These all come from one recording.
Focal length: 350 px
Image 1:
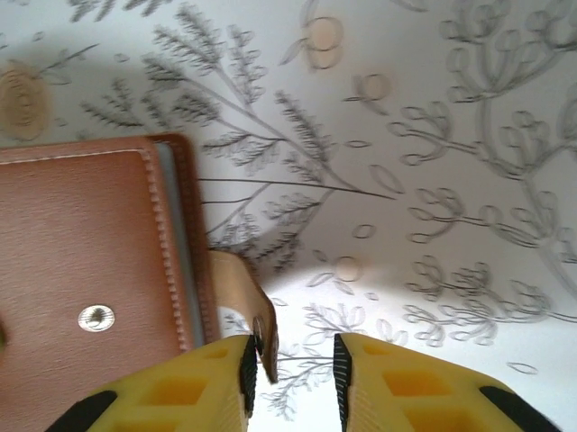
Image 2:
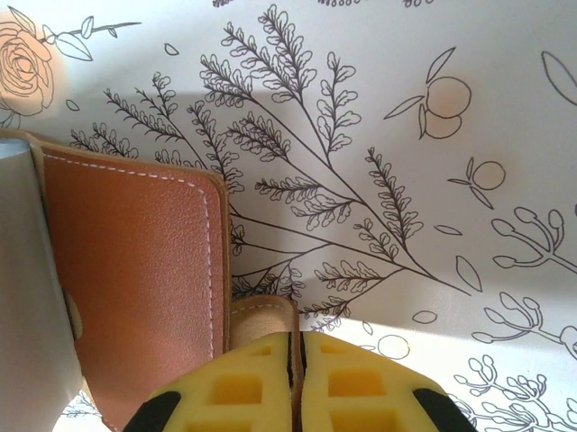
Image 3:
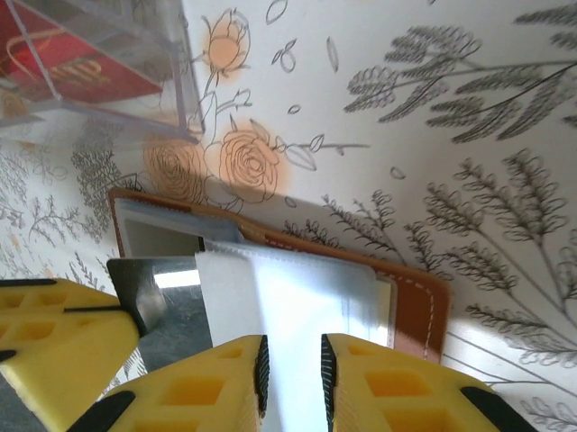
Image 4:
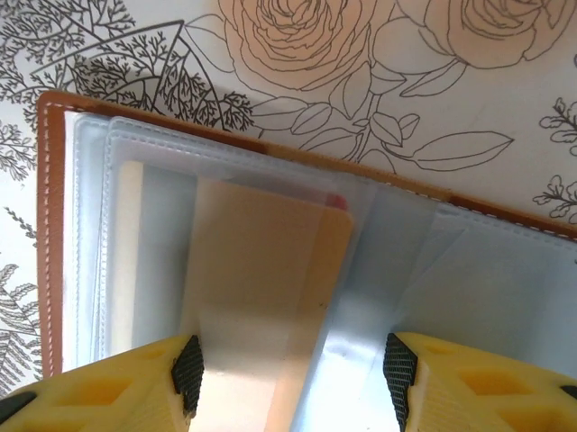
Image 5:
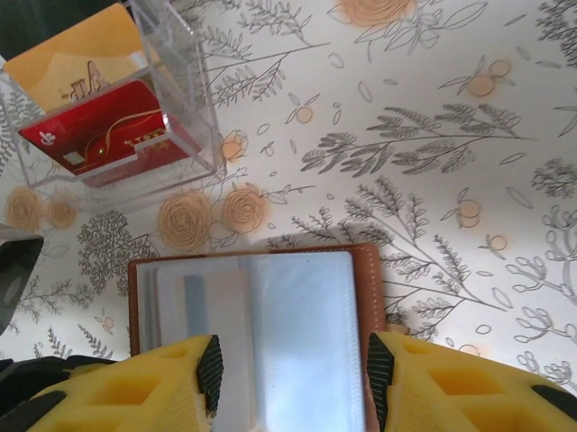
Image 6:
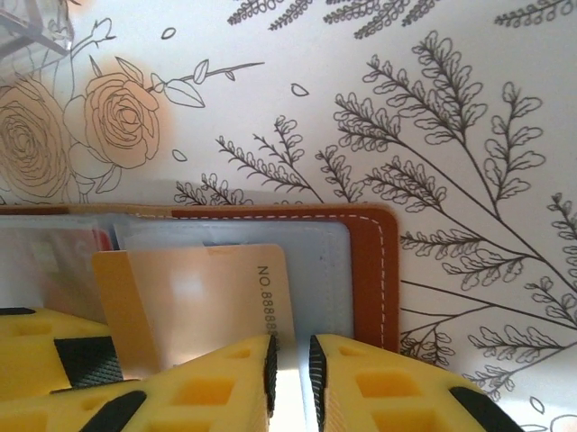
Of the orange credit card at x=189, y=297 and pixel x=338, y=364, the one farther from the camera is the orange credit card at x=189, y=297.
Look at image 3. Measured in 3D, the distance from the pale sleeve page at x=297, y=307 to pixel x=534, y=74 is 84 millimeters.
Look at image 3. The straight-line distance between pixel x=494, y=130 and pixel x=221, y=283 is 89 millimeters.
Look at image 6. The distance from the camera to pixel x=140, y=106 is 94 millimeters.
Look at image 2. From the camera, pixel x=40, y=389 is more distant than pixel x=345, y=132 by 25 millimeters.
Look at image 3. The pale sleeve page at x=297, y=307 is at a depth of 109 millimeters.
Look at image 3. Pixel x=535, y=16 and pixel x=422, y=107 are 26 millimeters apart.
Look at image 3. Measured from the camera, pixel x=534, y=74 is 71 millimeters away.
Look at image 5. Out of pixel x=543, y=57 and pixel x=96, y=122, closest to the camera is pixel x=543, y=57.
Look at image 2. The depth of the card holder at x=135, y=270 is 99 millimeters.
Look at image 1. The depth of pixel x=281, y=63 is 102 millimeters.
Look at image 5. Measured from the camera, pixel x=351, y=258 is 178 millimeters away.
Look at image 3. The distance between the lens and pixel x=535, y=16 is 68 millimeters.
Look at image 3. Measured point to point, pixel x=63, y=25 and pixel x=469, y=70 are 107 millimeters apart.
